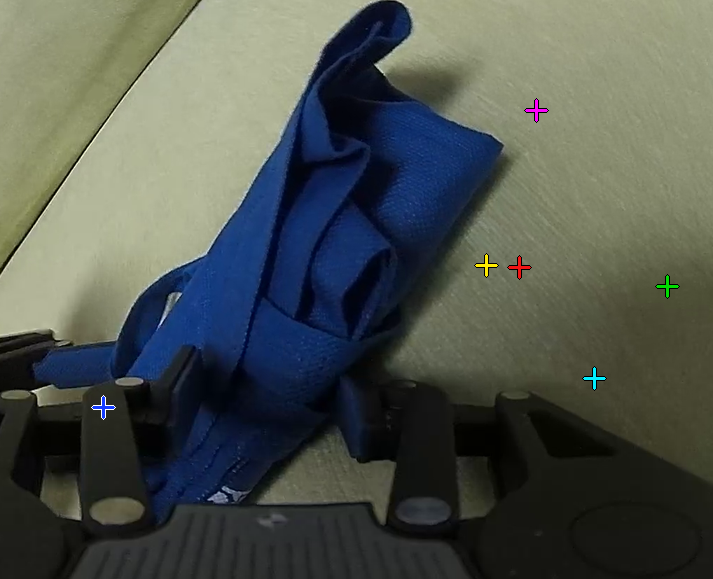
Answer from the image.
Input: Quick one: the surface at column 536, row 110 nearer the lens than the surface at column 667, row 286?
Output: no
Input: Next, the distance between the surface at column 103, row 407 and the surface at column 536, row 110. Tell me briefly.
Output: Approximately 0.166 m.
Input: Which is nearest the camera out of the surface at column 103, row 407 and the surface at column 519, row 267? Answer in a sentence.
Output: That would be the surface at column 103, row 407.
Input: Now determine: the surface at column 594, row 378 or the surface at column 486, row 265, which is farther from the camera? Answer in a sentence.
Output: The farther one is the surface at column 486, row 265.
